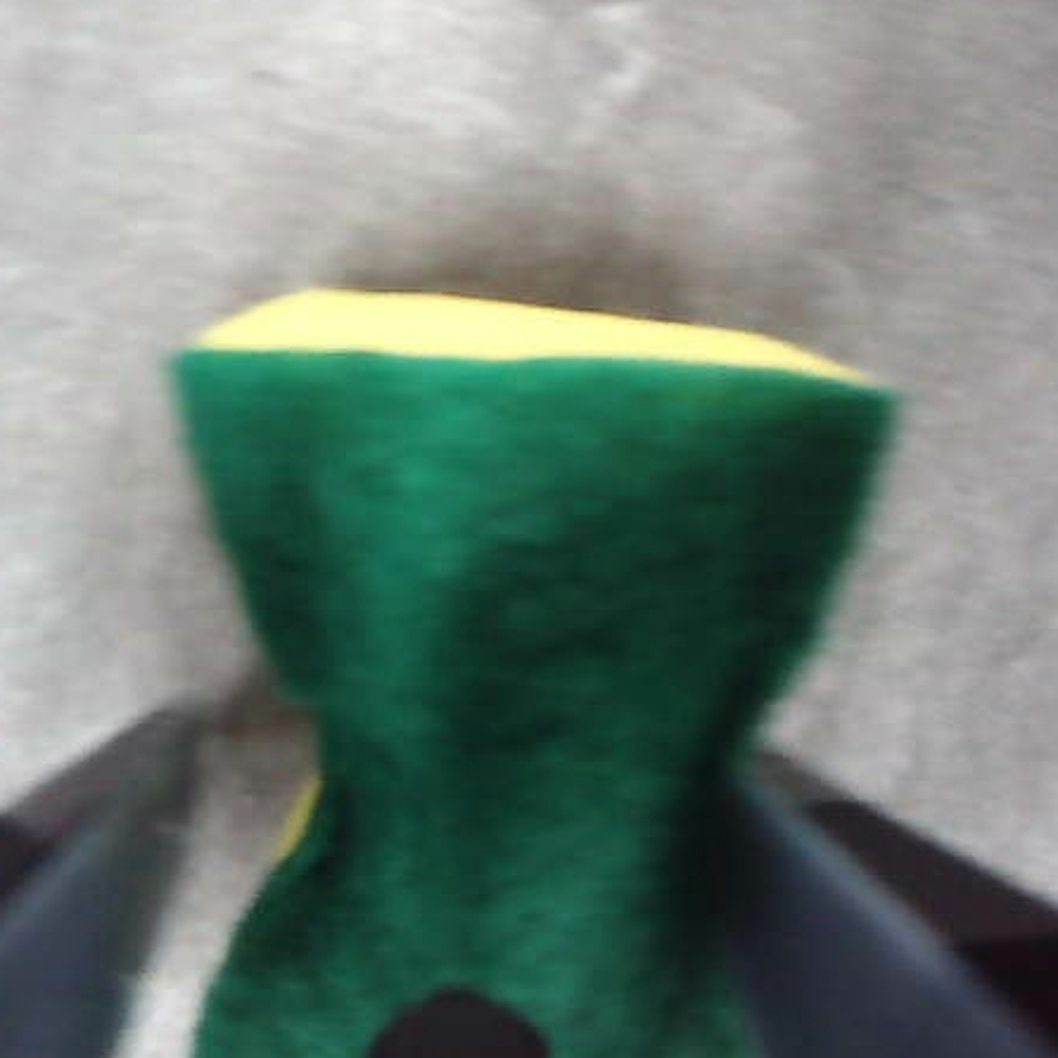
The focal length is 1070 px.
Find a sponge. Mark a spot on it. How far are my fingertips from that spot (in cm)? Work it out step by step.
Where the fingertips would meet: at (440, 718), depth ≈ 13.4 cm
Sponge: at (534, 539), depth ≈ 10.2 cm
Forward = object depth − fingertip depth = 10.2 − 13.4 = -3.2 cm
Right of the fingertips ≈ 0.9 cm
Down from the fingertips ≈ -2.3 cm
Straight-line distance = √(forward² + right² + down²) = √((-3.2)² + 0.9² + (-2.3)²) = 4.0 cm
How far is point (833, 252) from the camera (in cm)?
12.4
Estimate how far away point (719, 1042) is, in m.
0.113
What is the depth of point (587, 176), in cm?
12.4
